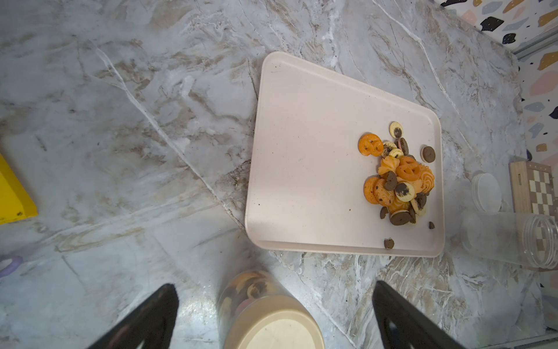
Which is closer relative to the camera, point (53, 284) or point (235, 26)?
point (53, 284)

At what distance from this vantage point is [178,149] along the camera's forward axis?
0.793 feet

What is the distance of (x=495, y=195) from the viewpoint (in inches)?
17.35

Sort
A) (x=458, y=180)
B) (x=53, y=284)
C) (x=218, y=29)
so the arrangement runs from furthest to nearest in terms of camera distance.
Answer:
(x=458, y=180), (x=218, y=29), (x=53, y=284)

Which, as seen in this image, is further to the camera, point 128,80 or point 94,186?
point 128,80

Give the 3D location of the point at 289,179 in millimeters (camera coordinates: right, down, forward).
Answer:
(20, -3, 283)

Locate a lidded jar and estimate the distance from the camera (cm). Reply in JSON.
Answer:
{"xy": [272, 320], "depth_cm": 14.9}

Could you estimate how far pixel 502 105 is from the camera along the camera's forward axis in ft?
1.690

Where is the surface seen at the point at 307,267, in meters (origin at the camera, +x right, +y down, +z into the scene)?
(0.046, 0.116, 0.282)

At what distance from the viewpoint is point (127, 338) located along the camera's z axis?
0.199 ft

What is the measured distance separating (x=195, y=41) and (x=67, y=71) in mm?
144

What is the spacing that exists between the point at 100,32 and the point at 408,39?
53.4 cm

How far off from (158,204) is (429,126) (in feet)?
1.645

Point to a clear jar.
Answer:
[510, 238]

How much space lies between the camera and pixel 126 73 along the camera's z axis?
0.232 metres

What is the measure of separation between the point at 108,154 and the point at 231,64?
0.610 ft

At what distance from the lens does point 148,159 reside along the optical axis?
0.230 meters

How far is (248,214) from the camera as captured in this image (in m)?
0.256

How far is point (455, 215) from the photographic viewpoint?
404 millimetres
